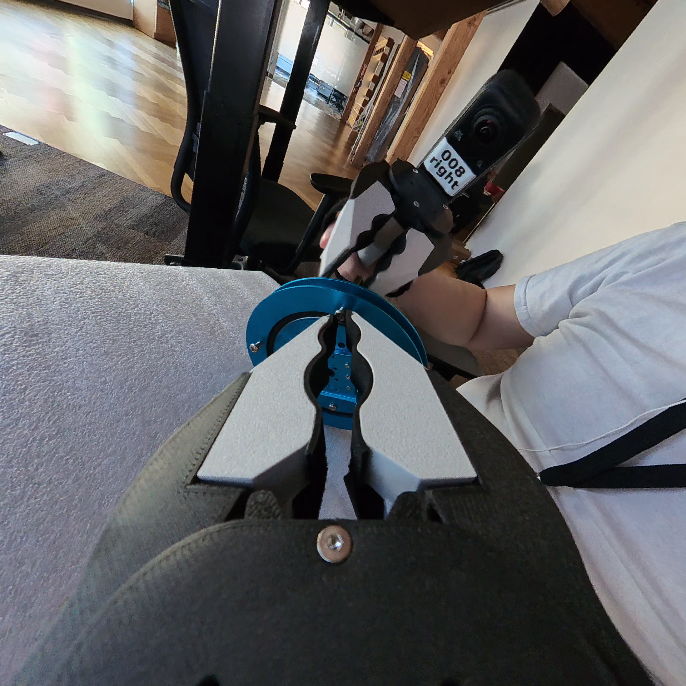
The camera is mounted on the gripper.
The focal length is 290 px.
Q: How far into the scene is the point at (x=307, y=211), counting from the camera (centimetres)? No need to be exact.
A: ~123 cm.
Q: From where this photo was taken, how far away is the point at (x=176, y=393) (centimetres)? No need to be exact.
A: ~19 cm.
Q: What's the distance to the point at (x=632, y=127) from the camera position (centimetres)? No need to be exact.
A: ~223 cm.
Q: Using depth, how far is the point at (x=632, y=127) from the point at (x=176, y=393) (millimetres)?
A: ~3557 mm.
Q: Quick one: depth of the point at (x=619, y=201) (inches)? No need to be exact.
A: ~84 in.
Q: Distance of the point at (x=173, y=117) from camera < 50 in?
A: No.
